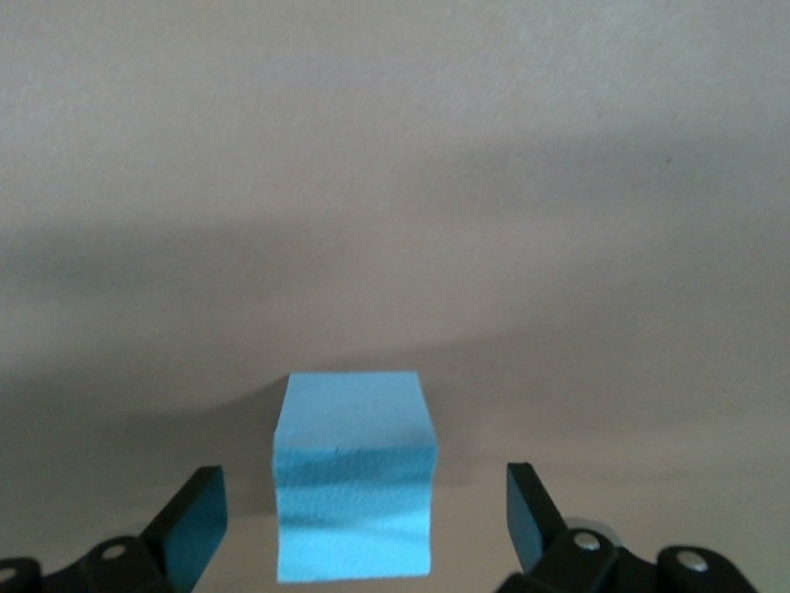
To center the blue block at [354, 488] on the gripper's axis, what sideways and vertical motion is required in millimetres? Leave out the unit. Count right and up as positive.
-4, -8
